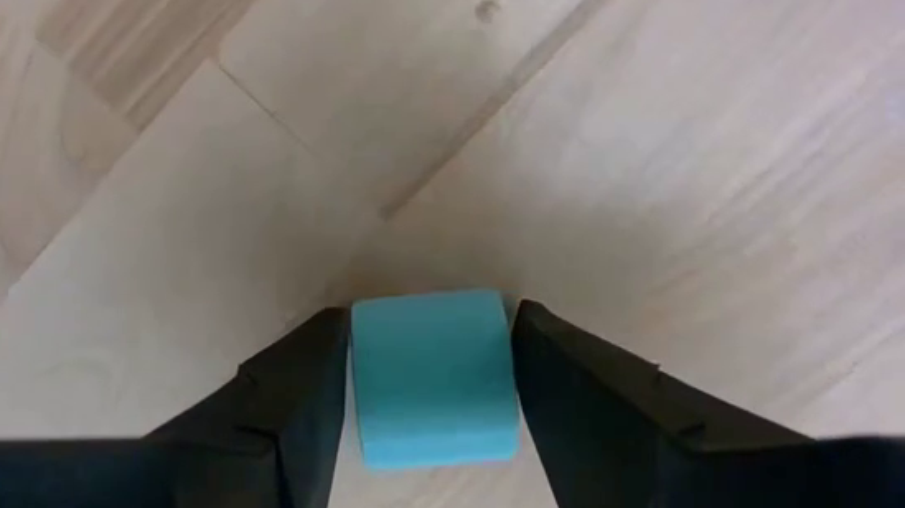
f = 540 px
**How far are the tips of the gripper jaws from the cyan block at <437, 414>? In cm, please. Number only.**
1.9

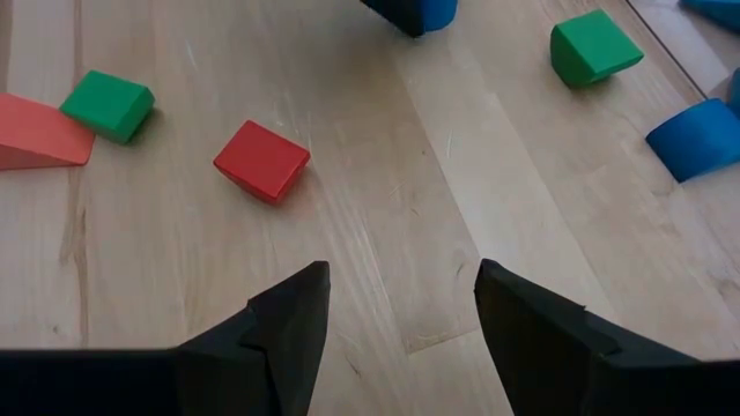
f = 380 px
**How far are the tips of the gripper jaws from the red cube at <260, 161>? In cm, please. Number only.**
10.6

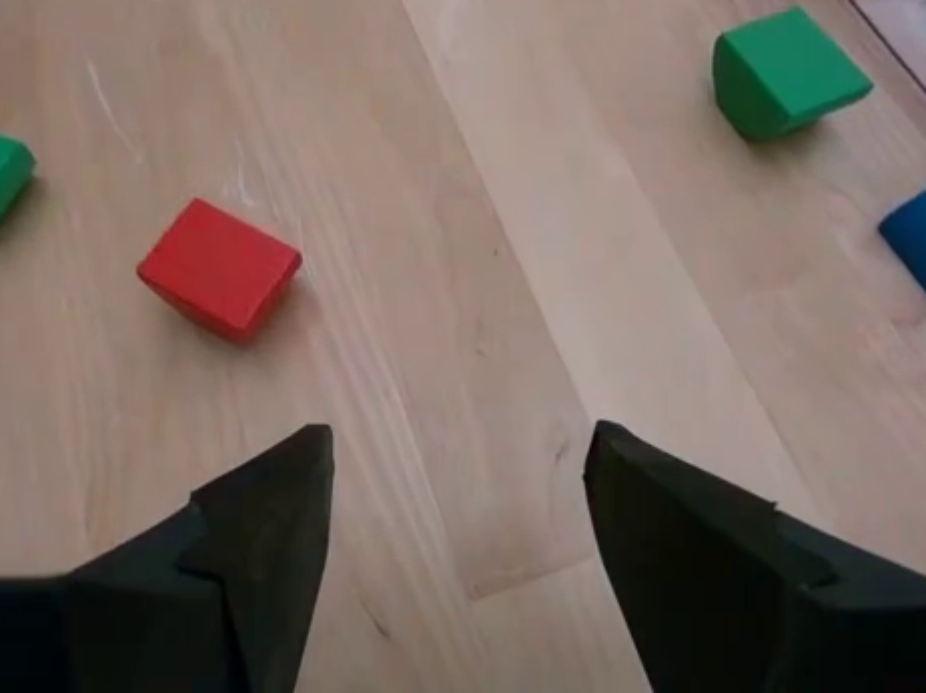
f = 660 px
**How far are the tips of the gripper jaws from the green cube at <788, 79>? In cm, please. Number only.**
17.0

